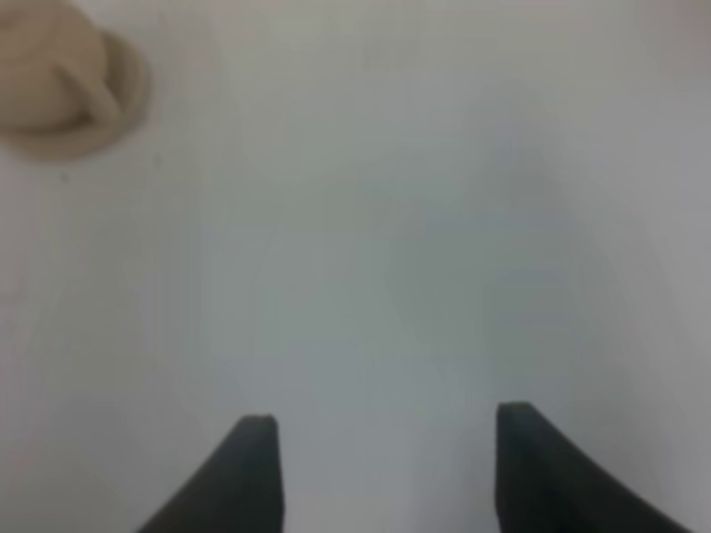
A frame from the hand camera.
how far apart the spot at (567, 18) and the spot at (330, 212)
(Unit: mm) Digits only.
192
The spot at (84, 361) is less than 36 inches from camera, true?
Yes.
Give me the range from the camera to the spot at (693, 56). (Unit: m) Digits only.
0.389
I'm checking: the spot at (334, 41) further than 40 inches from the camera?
No.
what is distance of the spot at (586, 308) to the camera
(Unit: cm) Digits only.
33.3
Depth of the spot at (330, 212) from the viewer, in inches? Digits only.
15.4
